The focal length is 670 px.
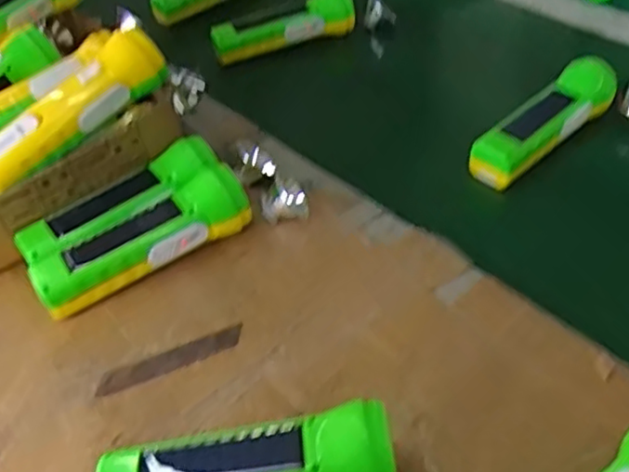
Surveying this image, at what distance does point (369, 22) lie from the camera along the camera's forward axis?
0.80 m

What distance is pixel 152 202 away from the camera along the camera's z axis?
0.53 meters

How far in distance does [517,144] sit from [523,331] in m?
0.18

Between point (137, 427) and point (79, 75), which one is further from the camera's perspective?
point (79, 75)

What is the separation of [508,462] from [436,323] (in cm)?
10.8

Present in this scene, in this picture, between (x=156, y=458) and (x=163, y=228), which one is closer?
(x=156, y=458)

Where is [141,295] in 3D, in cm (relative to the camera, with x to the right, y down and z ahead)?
(-13.0, 4.5, 50.6)

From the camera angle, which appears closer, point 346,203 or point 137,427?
point 137,427

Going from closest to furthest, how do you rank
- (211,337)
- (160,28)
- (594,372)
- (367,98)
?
(594,372)
(211,337)
(160,28)
(367,98)

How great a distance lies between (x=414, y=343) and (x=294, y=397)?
9.0cm

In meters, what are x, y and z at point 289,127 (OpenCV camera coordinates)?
(-0.032, -0.141, 0.867)

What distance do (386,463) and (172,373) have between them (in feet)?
0.56

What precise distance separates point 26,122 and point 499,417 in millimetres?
402

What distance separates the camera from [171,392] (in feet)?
1.44

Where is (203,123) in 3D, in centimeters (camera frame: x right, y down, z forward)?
(-11.3, -11.6, 68.9)

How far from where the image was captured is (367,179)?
0.99 m

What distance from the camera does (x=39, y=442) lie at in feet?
1.39

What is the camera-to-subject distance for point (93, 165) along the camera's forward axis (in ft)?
1.76

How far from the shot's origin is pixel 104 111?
53.7 cm

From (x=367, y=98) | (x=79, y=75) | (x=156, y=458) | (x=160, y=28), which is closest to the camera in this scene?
(x=156, y=458)

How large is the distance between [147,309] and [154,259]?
3.8 cm

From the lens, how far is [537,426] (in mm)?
400

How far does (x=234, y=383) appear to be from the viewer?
0.44 m
